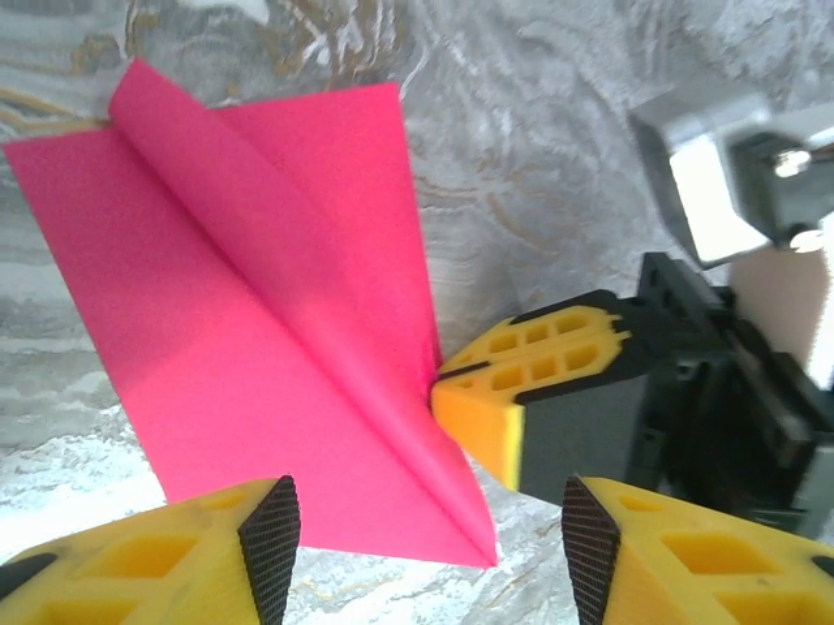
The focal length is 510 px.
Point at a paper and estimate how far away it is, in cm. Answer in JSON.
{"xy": [236, 248], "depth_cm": 12.4}
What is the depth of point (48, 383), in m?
0.107
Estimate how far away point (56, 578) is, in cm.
5.8
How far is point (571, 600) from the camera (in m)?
0.278
